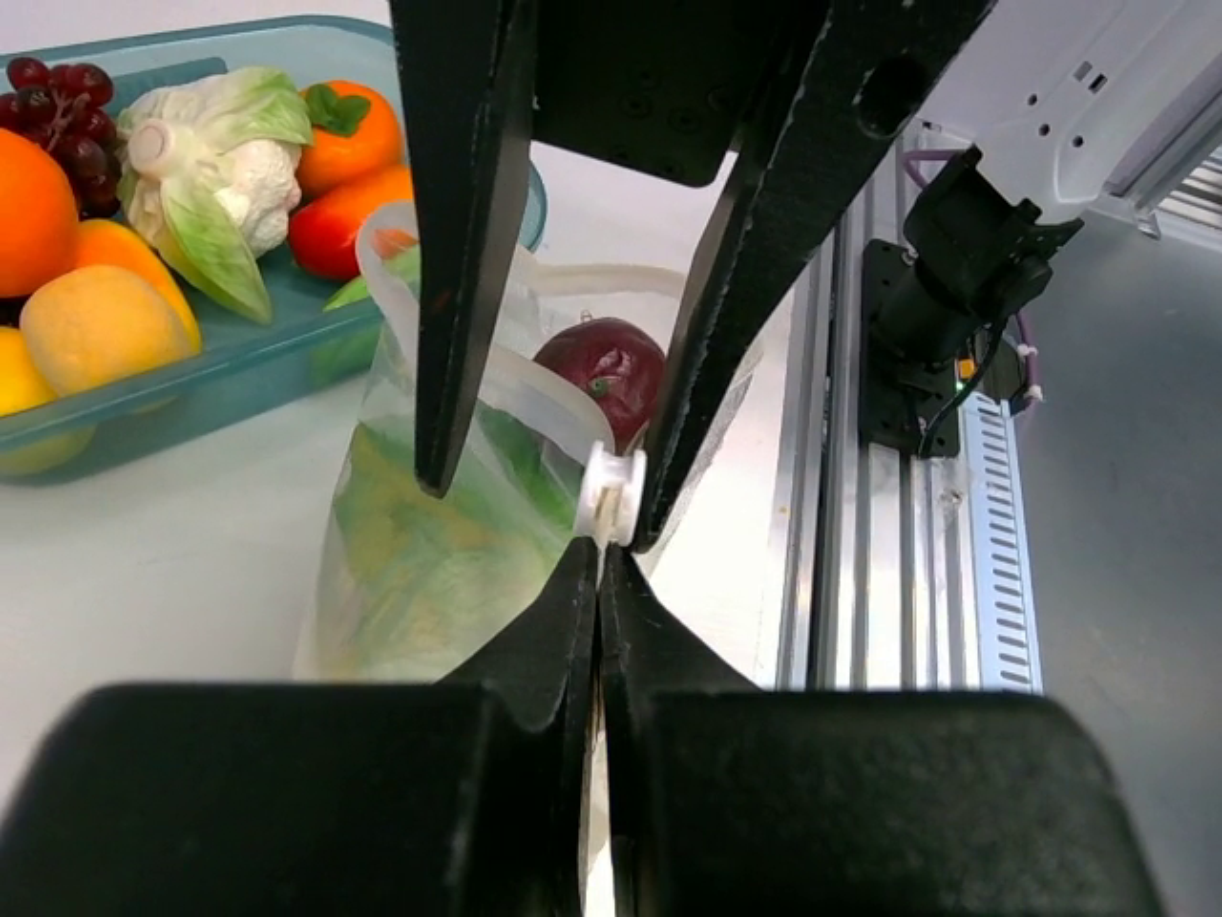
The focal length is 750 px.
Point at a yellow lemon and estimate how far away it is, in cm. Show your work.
Pixel: (100, 325)
Edge pixels: (83, 268), (122, 376)
Size in pixels = √((122 - 83)² + (376 - 268)²) = 115 px
Real size ≈ 5.2 cm
Distance from the camera = focal length · real size / size in pixels = 750 · 5.2 / 115 = 33.9 cm
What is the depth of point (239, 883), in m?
0.03
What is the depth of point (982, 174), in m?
0.42
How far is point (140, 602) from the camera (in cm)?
35.8
